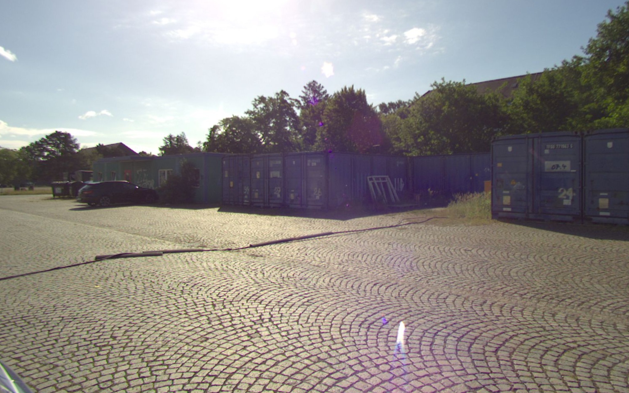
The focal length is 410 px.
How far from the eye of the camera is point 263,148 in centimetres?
5730

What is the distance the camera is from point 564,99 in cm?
2999

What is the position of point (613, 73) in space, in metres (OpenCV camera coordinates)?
(21.63, -8.63, 28.34)

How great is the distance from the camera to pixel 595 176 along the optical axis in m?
10.8

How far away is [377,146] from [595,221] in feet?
125

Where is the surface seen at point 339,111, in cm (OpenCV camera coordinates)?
(294, -979, 4787)

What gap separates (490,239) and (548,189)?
12.4 feet

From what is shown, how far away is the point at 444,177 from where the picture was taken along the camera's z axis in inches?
840

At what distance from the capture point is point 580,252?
755cm

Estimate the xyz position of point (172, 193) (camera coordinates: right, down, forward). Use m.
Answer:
(-8.27, -0.20, 24.49)

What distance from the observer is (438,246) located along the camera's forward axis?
29.2 ft

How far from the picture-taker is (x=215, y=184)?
25148 mm

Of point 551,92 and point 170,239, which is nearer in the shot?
point 170,239

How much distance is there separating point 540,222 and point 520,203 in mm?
753

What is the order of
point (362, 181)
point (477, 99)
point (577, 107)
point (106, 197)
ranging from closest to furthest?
point (362, 181), point (106, 197), point (577, 107), point (477, 99)

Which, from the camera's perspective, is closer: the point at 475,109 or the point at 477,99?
the point at 475,109

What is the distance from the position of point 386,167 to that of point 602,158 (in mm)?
11121

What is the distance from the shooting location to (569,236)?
9455mm

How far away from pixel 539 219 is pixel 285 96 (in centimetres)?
4997

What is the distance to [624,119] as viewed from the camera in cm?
2634

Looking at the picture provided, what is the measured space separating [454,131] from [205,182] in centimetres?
1990

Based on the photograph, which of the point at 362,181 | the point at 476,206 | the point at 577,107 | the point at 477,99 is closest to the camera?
the point at 476,206

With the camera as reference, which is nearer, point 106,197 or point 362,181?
point 362,181
